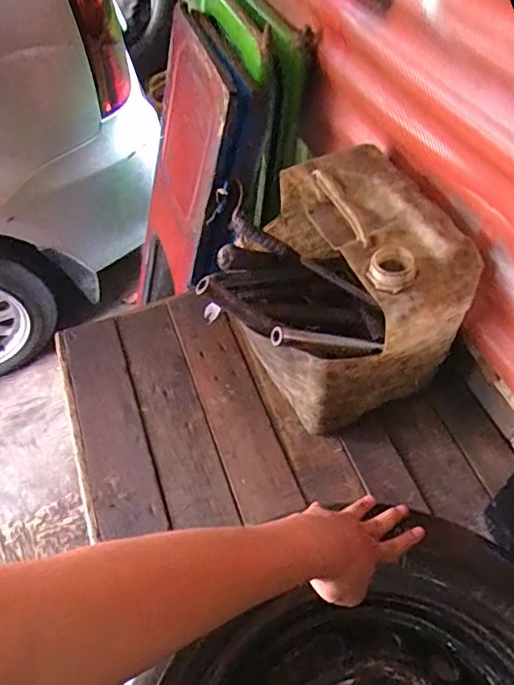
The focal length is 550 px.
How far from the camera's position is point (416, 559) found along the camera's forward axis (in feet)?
1.94

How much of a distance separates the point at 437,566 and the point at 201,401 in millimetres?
436

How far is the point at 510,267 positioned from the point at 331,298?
248 millimetres

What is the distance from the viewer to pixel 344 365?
0.72 meters

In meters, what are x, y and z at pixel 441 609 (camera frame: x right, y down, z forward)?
(0.192, 0.278, 0.571)

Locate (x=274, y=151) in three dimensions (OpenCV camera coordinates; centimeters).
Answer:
(3.3, -36.7, 105.1)

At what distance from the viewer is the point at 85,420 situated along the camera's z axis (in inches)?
34.08

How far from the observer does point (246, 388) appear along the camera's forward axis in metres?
0.91

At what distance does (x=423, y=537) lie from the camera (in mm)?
587

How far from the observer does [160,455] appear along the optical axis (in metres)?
0.83

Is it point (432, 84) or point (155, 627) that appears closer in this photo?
point (155, 627)

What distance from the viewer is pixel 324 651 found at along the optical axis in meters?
0.57

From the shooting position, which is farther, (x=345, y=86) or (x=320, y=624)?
(x=345, y=86)

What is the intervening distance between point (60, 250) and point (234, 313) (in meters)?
0.99

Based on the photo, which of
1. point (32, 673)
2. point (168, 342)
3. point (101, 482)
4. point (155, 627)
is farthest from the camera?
point (168, 342)

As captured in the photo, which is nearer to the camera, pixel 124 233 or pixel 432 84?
pixel 432 84

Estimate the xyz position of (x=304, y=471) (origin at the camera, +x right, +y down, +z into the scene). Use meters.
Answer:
(0.073, 0.195, 0.833)

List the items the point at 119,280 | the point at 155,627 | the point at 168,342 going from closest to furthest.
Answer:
1. the point at 155,627
2. the point at 168,342
3. the point at 119,280

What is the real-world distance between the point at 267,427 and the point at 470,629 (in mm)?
399

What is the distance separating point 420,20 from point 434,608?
0.66 m

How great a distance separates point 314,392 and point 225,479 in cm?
19.2

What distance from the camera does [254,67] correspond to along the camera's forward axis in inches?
37.57

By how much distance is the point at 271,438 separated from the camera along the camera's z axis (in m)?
0.86
